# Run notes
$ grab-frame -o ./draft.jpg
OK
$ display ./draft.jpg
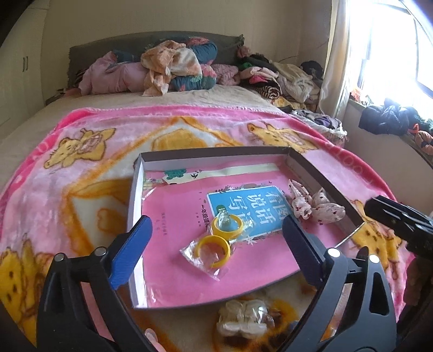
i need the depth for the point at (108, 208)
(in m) 0.194 m
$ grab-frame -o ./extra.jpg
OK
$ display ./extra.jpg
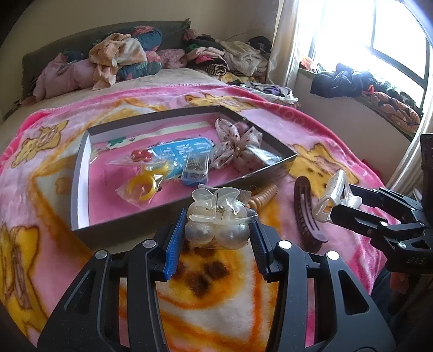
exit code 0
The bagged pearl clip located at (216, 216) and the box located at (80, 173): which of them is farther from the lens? the box
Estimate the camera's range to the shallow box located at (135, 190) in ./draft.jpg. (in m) 0.194 m
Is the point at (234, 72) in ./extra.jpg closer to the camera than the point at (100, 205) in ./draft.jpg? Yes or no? no
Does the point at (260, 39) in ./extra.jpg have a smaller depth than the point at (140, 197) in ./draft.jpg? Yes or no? no
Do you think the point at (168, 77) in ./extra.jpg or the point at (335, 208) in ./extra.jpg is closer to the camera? the point at (335, 208) in ./extra.jpg
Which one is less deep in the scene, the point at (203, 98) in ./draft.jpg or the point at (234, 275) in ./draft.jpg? the point at (234, 275) in ./draft.jpg
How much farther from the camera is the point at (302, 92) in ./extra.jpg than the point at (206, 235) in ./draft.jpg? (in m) 1.322 m
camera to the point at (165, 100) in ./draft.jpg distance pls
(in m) 0.751 m
